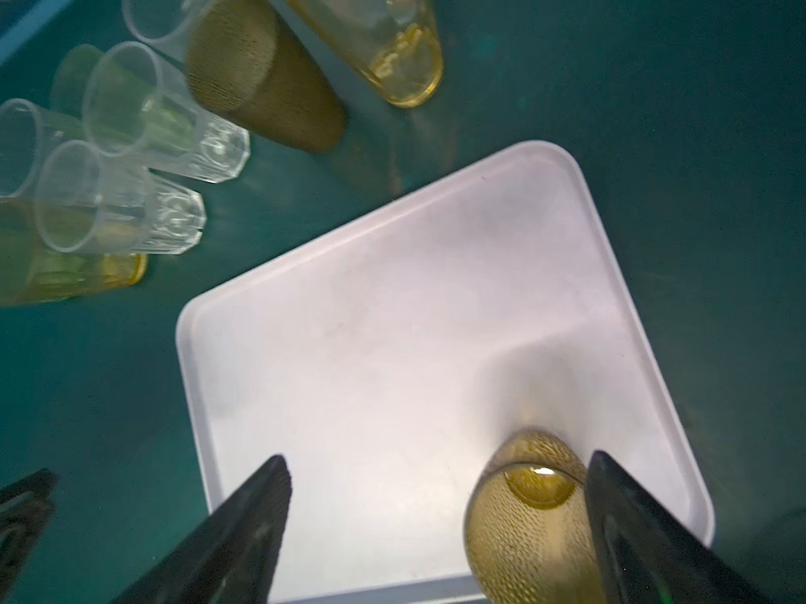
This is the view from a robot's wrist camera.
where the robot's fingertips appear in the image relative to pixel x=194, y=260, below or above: below
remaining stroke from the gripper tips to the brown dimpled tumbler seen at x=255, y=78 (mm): 184
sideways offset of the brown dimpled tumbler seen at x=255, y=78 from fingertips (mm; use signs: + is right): -111
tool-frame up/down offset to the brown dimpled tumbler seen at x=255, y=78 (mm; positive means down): -102
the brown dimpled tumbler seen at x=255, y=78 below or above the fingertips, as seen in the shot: above
